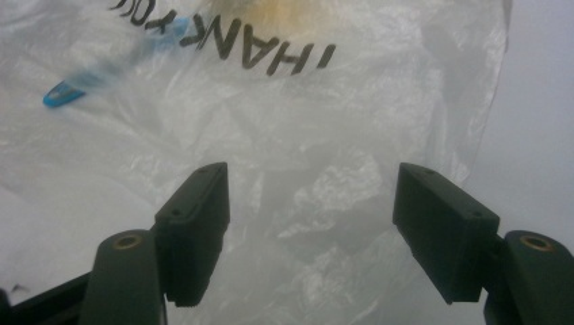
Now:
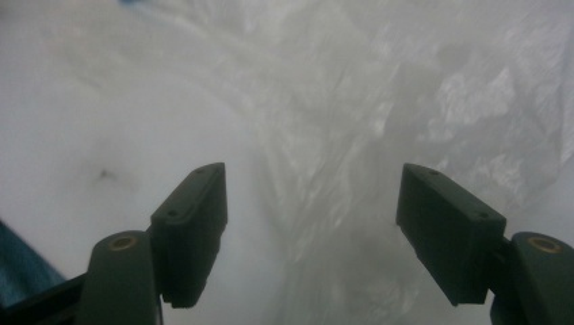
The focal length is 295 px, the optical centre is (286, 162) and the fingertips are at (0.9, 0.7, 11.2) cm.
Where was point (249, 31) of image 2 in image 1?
[169, 129]
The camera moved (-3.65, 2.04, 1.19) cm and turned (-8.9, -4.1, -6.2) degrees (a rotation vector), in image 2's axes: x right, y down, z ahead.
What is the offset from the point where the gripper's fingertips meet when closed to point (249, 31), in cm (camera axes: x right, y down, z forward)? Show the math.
In image 1: (169, 129)
Lens distortion: small
With the camera's turn undone = (169, 129) rotated by (8.9, 4.1, 6.2) degrees = (196, 71)
Parallax in x = 196 - 249 = -53 px
Pixels from centre = 196 - 286 = -90 px
Depth = (focal length * move right - pixels from centre * move ahead) / parallax = (295 * (-3.65) - (-90) * 1.19) / (-53) = (-1076.75 - (-107.1)) / (-53) = -969.65 / (-53) = 18.3 cm
Right of the camera = (x - centre x) * depth / focal length = (249 - 286) * 18.3 / 295 = -2.3 cm
Down from the camera = (y - centre y) * depth / focal length = (31 - 162) * 18.3 / 295 = -8.1 cm
Offset = (right, down, depth) - fingertips = (-2.3, -8.1, 18.3) - (0.9, 0.7, 11.2) = (-3.2, -8.8, 7.1) cm
Between the fingers? no
